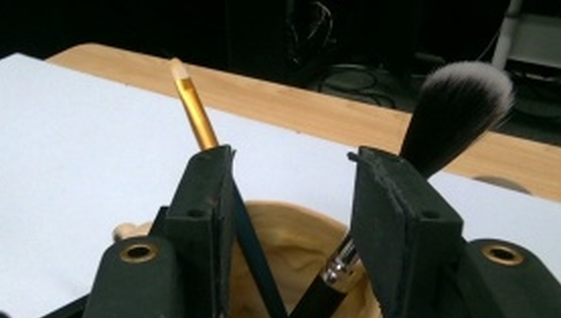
* **measured depth of the point at [19, 98]:** 17 in
* **measured depth of the makeup brush seen at [448, 122]:** 5 in
* **measured depth of the point at [27, 134]:** 15 in
* **measured depth of the gold-ferruled pencil seen at [195, 112]:** 7 in
